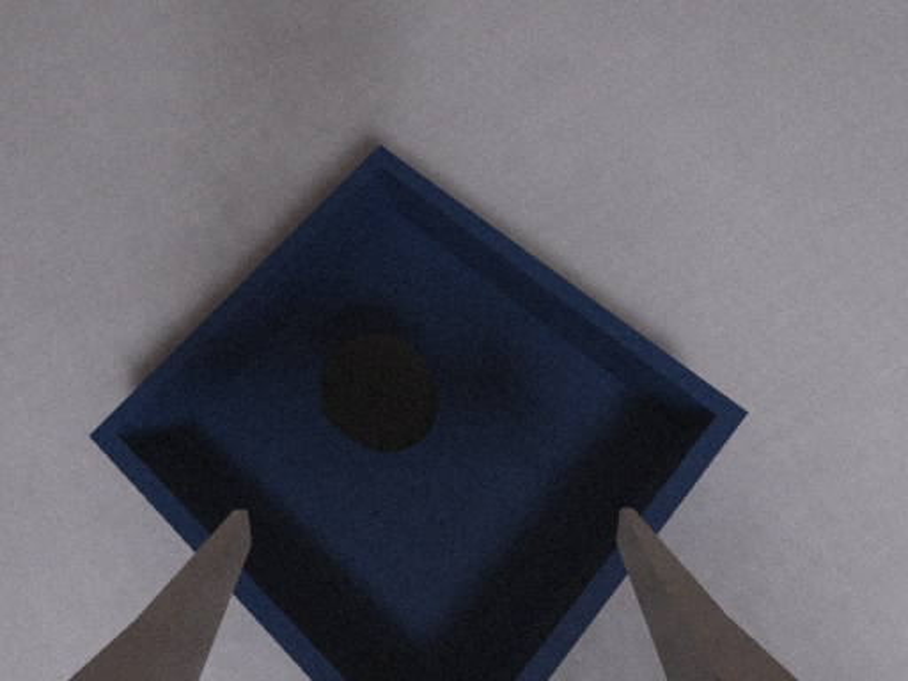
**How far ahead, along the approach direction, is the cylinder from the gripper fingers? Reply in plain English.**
Still 6.4 cm.

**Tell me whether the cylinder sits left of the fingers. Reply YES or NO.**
YES

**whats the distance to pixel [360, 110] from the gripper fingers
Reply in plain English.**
Roughly 21.9 cm.

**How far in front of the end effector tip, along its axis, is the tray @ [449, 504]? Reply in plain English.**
Something like 6.3 cm.

